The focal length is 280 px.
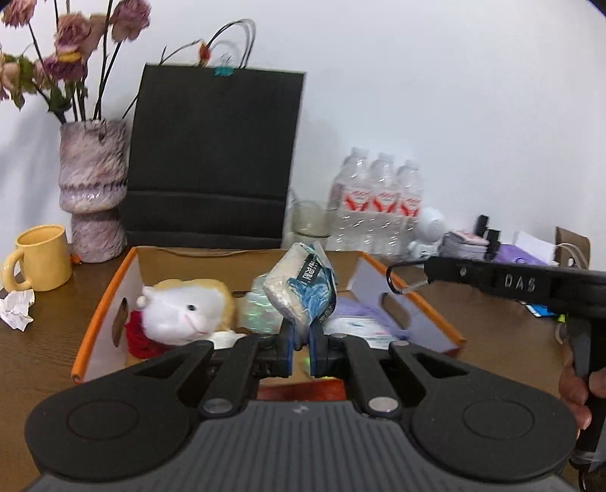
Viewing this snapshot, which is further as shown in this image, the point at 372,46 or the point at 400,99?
the point at 400,99

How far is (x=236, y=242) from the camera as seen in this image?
17.19 inches

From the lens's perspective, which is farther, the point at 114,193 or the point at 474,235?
the point at 474,235

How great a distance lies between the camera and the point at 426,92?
1.676 ft

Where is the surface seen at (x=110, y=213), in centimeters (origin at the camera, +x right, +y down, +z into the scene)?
(-32.1, -6.8, 39.6)

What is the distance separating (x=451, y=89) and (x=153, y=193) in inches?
26.10

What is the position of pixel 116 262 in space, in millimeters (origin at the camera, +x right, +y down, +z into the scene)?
(-319, 15, 413)

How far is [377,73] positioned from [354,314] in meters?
0.472

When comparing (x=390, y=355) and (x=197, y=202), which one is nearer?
(x=390, y=355)

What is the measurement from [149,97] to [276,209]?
26.6 centimetres

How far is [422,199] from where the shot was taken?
2.035 ft

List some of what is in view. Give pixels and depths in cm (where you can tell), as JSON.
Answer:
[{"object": "yellow mug", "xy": [38, 257]}, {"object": "open cardboard box", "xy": [102, 303], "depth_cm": 20.3}, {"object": "blue-and-white tissue pack", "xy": [303, 284], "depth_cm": 14.9}, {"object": "silver carabiner", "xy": [403, 278]}, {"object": "white-and-yellow plush toy", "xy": [186, 310], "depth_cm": 20.9}, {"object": "black paper bag", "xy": [212, 151], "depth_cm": 38.1}]

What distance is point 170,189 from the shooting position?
0.384m

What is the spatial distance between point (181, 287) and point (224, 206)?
20.7 centimetres

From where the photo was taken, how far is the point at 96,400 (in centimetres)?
5.0

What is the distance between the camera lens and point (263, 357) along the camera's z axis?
0.316 ft

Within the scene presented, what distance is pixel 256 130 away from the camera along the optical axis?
0.381 m

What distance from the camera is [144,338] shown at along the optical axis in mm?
225
